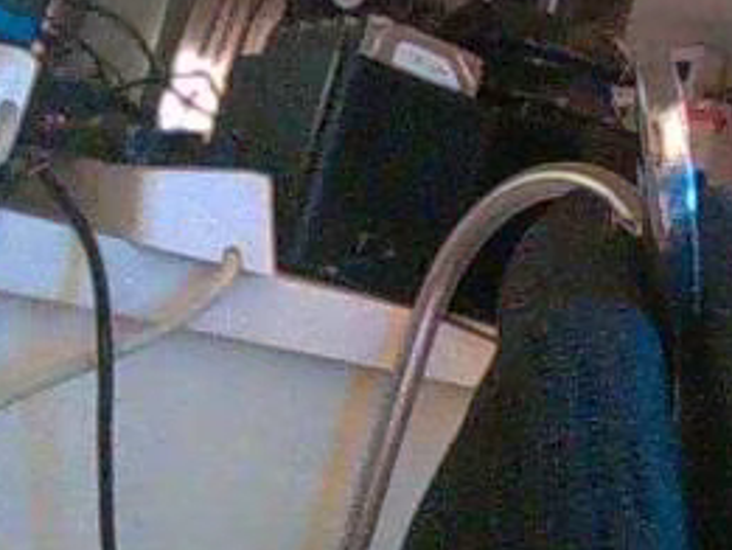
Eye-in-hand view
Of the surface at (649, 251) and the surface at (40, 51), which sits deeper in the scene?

the surface at (40, 51)

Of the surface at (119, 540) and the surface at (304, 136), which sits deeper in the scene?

the surface at (304, 136)

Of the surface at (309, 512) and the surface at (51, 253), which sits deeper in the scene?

the surface at (309, 512)

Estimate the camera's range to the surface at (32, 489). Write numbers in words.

fifty-seven centimetres

